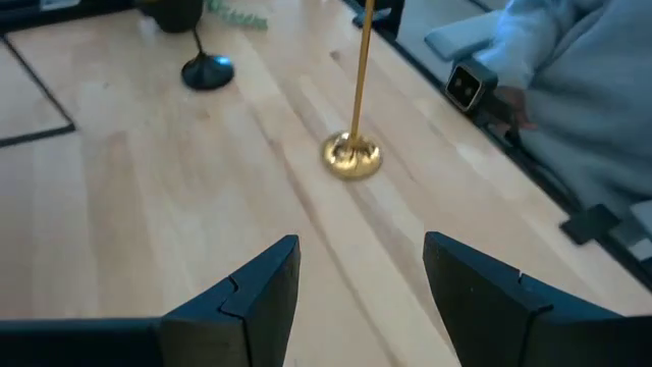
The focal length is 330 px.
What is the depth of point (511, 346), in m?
0.063
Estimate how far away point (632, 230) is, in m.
0.336
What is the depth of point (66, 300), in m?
0.270
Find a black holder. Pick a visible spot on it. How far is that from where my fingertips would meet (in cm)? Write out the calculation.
Where the fingertips would meet: pixel (359, 245), depth ≈ 11.0 cm
Black holder: pixel (209, 69), depth ≈ 42.8 cm
Ahead = object depth - fingertip depth = 42.8 - 11.0 = 31.8 cm
Right of the fingertips ≈ -16.6 cm
Down from the fingertips ≈ -17.2 cm
Straight-line distance = sqrt(ahead^2 + right^2 + down^2) = sqrt(31.8^2 + (-16.6)^2 + (-17.2)^2) = 39.8 cm
